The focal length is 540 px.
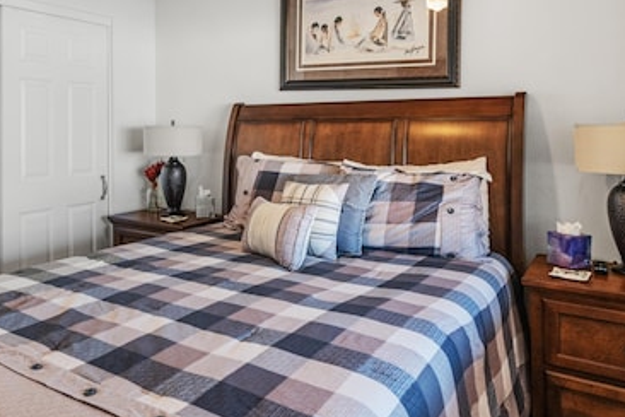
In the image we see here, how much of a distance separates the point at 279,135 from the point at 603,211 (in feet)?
5.51

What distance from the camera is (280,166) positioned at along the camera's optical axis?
295 cm

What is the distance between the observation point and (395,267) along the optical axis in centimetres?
233

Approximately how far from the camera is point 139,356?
1363 millimetres

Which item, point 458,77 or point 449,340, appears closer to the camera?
point 449,340

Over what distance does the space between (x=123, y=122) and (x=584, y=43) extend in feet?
9.32

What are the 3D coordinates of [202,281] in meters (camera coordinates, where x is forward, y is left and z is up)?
(2.03, 0.42, -0.27)

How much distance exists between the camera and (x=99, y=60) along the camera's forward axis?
3.54m

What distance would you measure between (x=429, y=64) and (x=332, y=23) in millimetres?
637

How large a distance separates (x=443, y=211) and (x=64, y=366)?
5.72ft

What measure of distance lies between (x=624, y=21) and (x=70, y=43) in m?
3.06

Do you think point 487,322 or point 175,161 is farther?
point 175,161

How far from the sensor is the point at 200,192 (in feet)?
12.2

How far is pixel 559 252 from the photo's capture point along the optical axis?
2.51 meters

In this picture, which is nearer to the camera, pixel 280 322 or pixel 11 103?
pixel 280 322

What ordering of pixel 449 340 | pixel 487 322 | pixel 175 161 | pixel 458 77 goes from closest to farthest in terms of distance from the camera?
pixel 449 340
pixel 487 322
pixel 458 77
pixel 175 161

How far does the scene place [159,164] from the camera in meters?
3.71

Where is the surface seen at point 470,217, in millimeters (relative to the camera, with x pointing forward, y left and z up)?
(2518, -664, -30)

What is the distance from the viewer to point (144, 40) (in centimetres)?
389

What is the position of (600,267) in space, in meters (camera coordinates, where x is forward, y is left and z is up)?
(2.53, -1.17, -0.23)

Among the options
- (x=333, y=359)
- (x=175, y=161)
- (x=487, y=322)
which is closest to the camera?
(x=333, y=359)

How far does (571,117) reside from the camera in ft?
9.02

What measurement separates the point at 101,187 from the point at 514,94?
2.63 m
